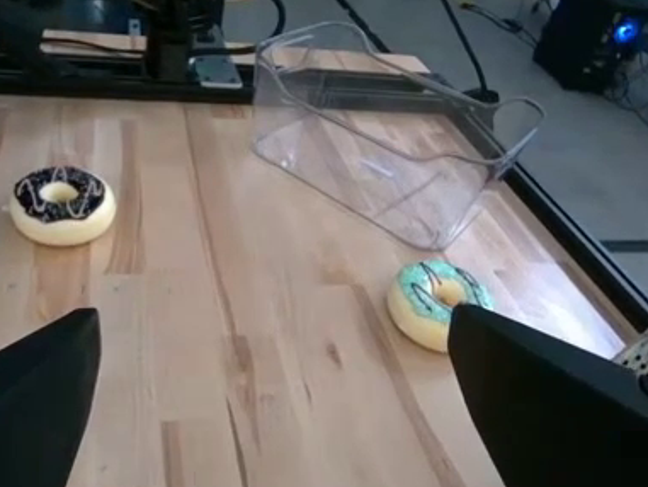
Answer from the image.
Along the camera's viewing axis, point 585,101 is 333.8 centimeters out.
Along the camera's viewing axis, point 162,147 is 55.8 centimeters out.
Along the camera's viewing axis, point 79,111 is 57.2 centimeters out.
